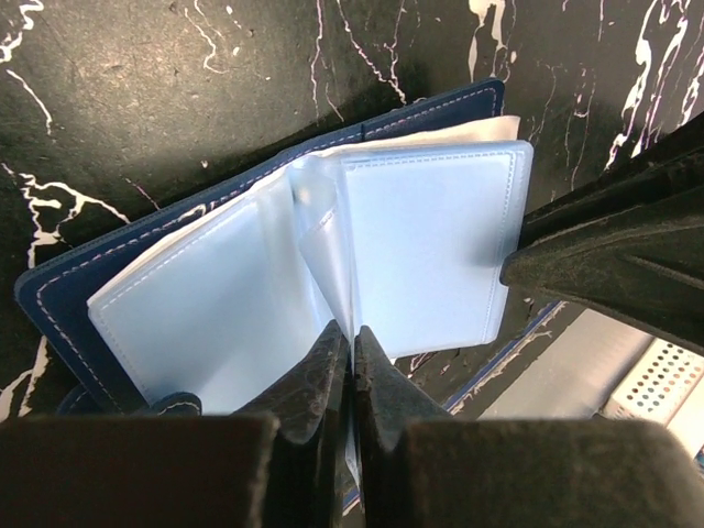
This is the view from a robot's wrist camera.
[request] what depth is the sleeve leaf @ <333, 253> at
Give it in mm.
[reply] 146
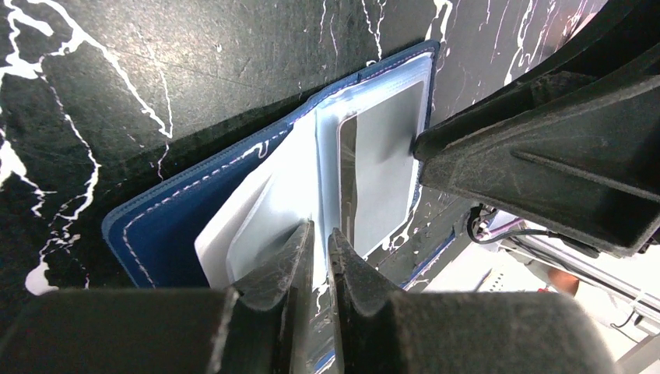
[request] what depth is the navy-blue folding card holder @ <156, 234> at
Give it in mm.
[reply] 94
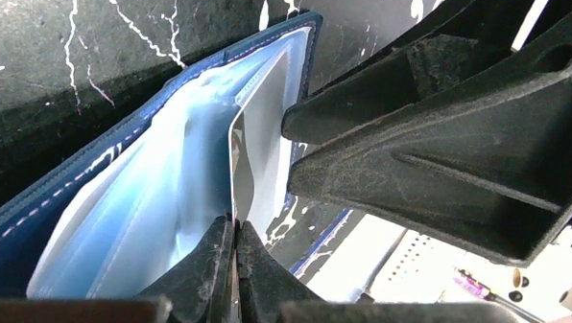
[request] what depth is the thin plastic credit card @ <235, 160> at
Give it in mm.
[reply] 136
